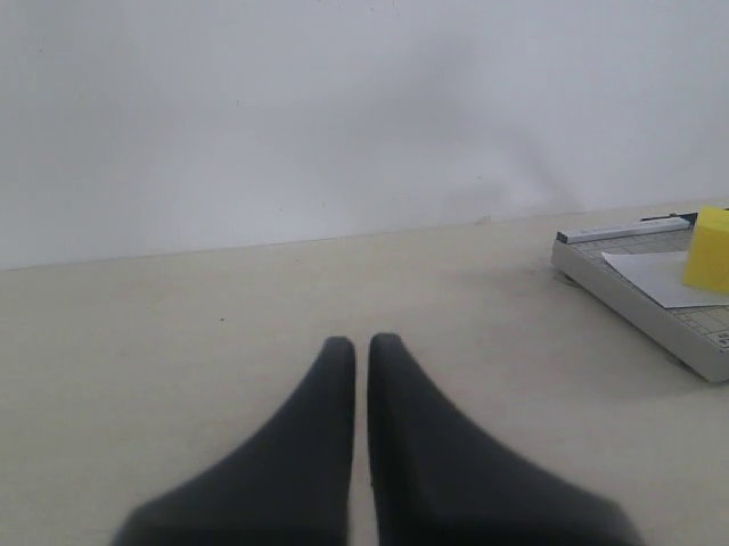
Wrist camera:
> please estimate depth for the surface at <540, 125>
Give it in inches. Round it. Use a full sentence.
The z-distance from the camera to the surface at <540, 125> is 27 in.
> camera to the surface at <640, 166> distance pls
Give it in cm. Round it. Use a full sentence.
The surface at <640, 166> appears at a camera distance of 76 cm.
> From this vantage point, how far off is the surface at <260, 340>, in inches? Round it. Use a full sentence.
Looking through the camera, the surface at <260, 340> is about 19 in away.
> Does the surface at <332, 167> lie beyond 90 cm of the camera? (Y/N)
N
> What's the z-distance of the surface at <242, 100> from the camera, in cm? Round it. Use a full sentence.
In camera coordinates, the surface at <242, 100> has a depth of 59 cm.
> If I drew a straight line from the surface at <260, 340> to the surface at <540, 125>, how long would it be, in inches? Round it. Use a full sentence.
The straight-line distance between the surface at <260, 340> and the surface at <540, 125> is 17 in.
